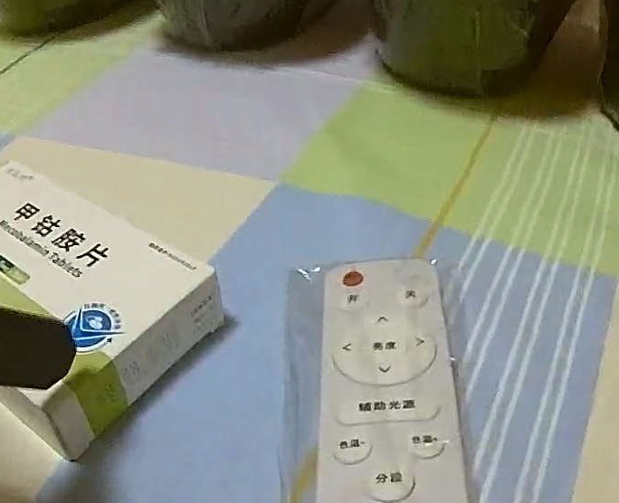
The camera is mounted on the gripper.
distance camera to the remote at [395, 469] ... 16.6 cm.
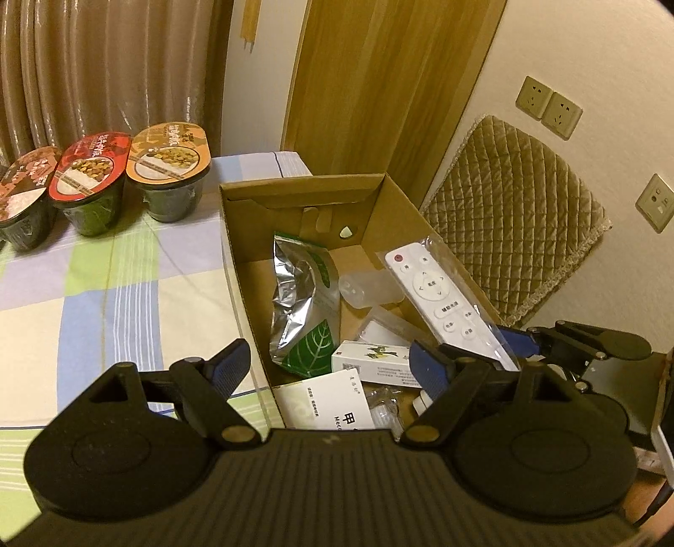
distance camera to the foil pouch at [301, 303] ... 32.8 cm.
